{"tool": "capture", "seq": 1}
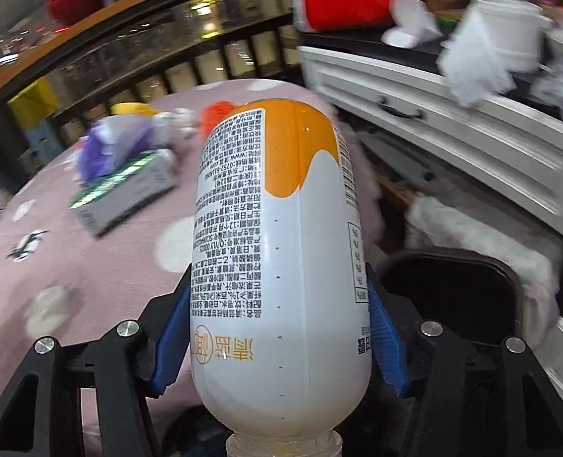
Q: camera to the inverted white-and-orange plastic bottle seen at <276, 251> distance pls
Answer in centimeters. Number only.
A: 8.3
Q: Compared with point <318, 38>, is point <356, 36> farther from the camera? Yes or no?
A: no
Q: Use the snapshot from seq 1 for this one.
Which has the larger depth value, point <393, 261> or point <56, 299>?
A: point <393, 261>
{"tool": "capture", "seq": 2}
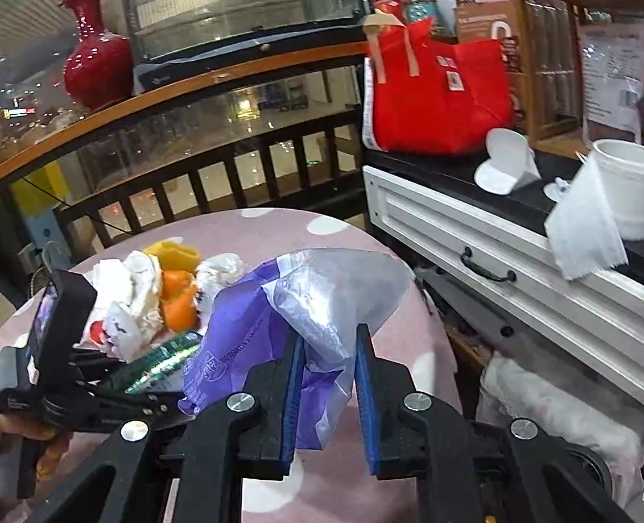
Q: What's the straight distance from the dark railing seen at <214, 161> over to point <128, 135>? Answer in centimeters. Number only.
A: 36.3
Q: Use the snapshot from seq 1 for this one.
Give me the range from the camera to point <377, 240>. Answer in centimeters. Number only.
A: 40.9
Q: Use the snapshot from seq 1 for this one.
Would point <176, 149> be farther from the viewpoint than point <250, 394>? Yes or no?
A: yes
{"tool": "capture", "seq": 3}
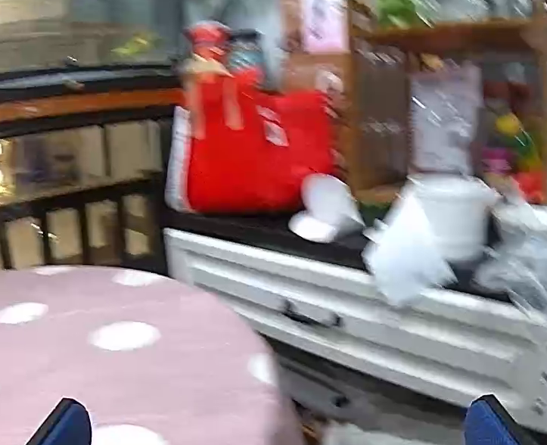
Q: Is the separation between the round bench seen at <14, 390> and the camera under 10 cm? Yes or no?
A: no
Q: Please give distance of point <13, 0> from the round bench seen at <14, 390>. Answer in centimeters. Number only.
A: 86.8
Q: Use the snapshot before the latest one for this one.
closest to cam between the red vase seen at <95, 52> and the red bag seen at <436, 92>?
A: red bag
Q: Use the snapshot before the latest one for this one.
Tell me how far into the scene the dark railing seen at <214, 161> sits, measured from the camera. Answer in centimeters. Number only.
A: 121.8
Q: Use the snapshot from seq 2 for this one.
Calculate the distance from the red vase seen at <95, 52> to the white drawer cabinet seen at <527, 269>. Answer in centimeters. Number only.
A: 105.9
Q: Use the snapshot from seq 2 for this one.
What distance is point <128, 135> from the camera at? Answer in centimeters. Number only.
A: 112.0
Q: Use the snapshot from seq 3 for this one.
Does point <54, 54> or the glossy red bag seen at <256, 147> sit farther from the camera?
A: point <54, 54>
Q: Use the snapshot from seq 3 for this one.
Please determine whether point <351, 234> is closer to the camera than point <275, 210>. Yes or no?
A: yes
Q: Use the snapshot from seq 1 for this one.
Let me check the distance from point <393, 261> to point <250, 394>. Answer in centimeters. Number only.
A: 35.3
